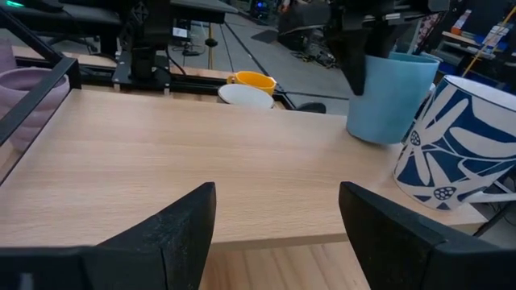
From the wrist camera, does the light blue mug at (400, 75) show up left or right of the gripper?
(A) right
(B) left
A
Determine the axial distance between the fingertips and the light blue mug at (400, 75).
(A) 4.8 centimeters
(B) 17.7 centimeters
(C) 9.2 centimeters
B
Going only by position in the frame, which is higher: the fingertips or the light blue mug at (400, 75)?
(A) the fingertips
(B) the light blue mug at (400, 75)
B
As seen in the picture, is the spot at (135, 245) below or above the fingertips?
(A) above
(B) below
B
